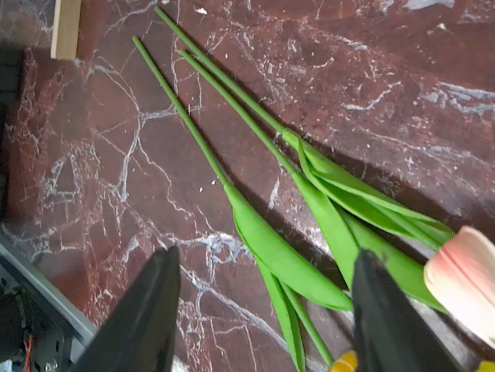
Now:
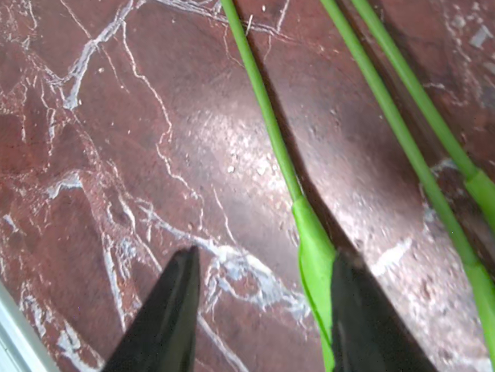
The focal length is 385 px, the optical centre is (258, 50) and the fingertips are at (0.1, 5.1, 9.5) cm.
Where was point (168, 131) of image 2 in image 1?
[170, 185]
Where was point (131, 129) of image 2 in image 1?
[154, 195]
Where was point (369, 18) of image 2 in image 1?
[229, 81]
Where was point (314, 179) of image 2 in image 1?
[235, 173]
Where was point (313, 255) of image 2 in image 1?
[237, 209]
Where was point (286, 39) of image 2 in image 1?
[205, 108]
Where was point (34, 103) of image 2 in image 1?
[106, 208]
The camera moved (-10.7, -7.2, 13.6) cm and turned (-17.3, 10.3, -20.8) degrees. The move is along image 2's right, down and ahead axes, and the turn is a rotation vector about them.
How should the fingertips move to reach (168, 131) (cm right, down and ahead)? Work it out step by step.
Same point in image 1: (170, 185)
Lens distortion: small, but non-square pixels can throw off triangulation
Depth by eye: about 19.1 cm
Right of the camera: about -4.5 cm
Down from the camera: about 3.8 cm
From the fingertips = (right, down, depth) - fingertips = (-4.5, 3.8, 19.1) - (0.1, 5.1, 9.5) = (-4.6, -1.3, 9.6) cm
If I closed now, would that point be between the fingertips? no
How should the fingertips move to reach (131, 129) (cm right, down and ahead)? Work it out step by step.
Same point in image 1: (154, 195)
Lens distortion: small, but non-square pixels can throw off triangulation
Depth by eye: about 20.1 cm
Right of the camera: about -6.7 cm
Down from the camera: about 3.9 cm
From the fingertips = (right, down, depth) - fingertips = (-6.7, 3.9, 20.1) - (0.1, 5.1, 9.5) = (-6.8, -1.2, 10.6) cm
If I closed now, would that point be between the fingertips? no
